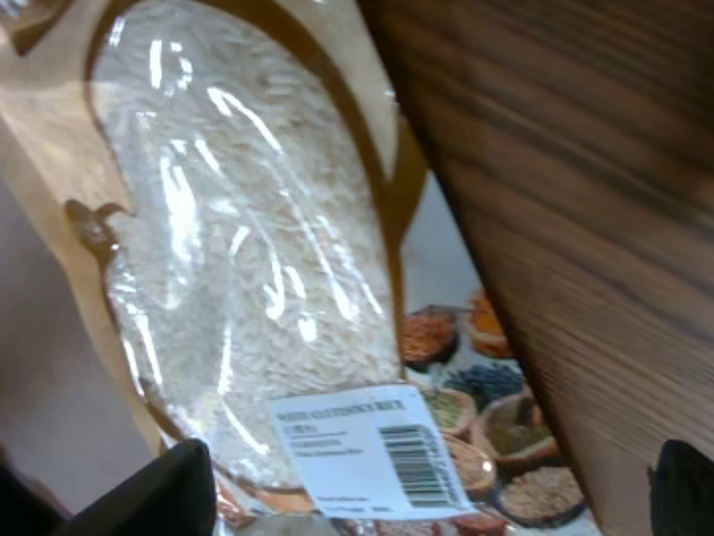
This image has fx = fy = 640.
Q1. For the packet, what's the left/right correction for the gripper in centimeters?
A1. Left 6.1 cm

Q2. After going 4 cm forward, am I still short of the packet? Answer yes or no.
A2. Yes

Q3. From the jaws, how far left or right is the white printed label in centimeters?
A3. Left 1.5 cm

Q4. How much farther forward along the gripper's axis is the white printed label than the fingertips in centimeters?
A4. 5.0 cm

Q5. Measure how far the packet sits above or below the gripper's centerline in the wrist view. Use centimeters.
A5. Up 5.9 cm

